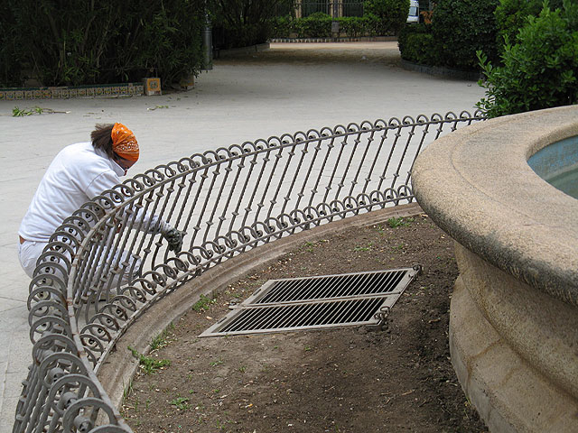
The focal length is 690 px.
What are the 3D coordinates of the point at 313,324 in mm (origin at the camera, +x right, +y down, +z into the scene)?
(154, 667, 4238)

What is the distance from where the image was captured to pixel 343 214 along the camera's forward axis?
6.38 metres

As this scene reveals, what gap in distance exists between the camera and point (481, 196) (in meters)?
2.65

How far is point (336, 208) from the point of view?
249 inches

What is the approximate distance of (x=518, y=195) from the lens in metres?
2.70

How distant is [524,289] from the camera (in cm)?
242

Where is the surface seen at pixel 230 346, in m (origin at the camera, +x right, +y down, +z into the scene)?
(-0.34, 0.76, 4.02)

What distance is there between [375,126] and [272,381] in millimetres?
3361

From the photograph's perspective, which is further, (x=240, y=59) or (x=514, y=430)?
(x=240, y=59)

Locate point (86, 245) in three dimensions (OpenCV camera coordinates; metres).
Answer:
(-1.08, 0.16, 3.65)

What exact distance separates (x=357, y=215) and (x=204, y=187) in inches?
90.3

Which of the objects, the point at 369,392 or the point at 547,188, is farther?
the point at 369,392

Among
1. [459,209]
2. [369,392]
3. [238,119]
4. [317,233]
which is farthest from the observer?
[238,119]

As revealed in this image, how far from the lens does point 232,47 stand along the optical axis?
1136 inches

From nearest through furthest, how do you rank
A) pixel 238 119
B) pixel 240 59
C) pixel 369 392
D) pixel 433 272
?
pixel 369 392 < pixel 433 272 < pixel 238 119 < pixel 240 59

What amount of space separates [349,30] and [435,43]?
60.9ft

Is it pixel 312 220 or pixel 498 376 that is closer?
pixel 498 376

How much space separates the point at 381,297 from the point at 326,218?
6.60ft

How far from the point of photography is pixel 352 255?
543 centimetres

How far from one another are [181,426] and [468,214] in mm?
1681

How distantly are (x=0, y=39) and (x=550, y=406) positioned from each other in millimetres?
15947

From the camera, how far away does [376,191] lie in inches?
262

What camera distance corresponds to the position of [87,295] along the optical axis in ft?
13.6
